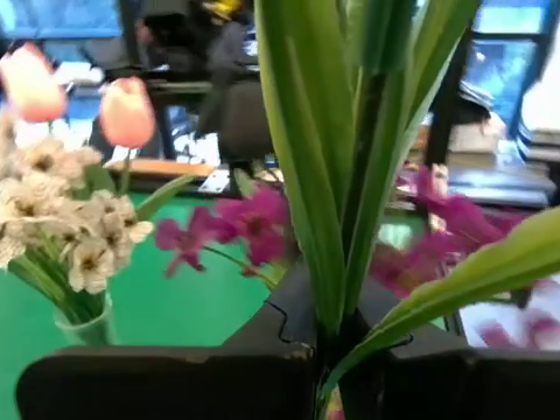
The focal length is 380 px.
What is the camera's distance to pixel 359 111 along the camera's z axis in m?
0.07

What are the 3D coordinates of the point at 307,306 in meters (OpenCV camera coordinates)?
(0.006, 0.019, 0.076)

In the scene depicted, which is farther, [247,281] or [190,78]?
[247,281]

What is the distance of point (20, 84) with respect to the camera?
25.3 centimetres

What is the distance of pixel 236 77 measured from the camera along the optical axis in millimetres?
358

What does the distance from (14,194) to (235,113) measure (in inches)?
7.90

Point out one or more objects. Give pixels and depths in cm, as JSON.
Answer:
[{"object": "long green leaves", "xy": [314, 152], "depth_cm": 7.3}]

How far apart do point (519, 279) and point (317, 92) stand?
0.05m

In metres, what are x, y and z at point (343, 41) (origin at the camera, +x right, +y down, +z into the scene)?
(0.012, -0.031, 0.071)

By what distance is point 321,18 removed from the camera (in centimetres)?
6.8

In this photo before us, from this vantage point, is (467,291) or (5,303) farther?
(5,303)

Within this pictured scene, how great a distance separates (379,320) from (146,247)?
0.65m

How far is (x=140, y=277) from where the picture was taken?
60.0cm

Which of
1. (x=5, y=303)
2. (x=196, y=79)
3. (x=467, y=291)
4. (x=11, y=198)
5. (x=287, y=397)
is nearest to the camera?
(x=287, y=397)

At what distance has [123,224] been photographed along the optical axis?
0.26m

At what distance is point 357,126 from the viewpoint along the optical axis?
0.241 feet

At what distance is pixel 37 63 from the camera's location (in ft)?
0.85
